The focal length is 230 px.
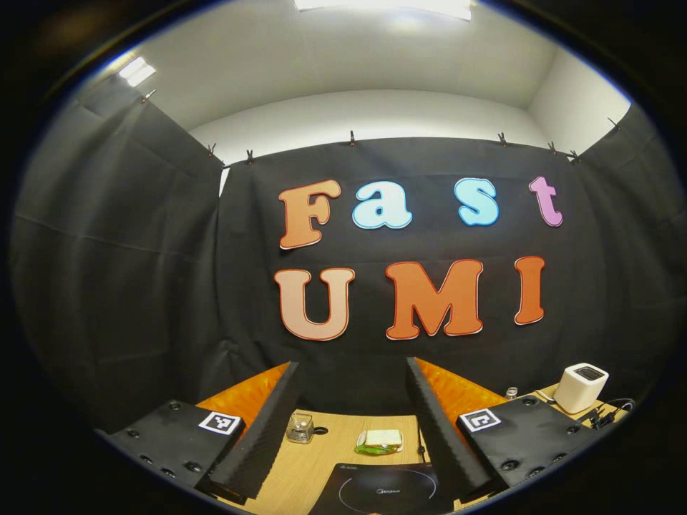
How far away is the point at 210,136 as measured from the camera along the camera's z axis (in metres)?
1.718

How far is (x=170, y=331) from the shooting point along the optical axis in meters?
0.521

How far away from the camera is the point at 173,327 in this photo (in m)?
0.538

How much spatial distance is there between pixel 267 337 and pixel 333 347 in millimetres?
249

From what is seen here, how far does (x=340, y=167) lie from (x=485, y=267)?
0.642m

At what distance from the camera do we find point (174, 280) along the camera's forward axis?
1.915 feet

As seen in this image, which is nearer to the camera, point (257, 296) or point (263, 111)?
point (257, 296)

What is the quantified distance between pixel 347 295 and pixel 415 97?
1.996m

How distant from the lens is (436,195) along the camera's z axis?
69.5 centimetres

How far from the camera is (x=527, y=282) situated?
586 millimetres

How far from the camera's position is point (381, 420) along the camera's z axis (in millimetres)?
619

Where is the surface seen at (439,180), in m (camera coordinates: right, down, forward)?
(0.330, -0.303, 0.702)

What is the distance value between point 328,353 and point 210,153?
1.049m

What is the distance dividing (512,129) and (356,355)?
7.328ft

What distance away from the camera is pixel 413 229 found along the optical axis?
2.271 feet

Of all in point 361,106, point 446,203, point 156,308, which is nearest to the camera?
point 156,308

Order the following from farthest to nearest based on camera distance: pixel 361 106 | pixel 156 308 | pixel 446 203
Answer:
pixel 361 106 → pixel 446 203 → pixel 156 308

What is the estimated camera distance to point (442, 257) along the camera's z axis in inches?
26.01

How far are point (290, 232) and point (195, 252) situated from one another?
1.195 feet

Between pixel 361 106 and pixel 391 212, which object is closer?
pixel 391 212

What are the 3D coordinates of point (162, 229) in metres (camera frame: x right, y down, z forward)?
(-0.578, -0.103, 0.557)

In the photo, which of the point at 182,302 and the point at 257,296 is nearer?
the point at 182,302

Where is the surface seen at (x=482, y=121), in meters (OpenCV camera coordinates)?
(1.157, -1.289, 1.314)
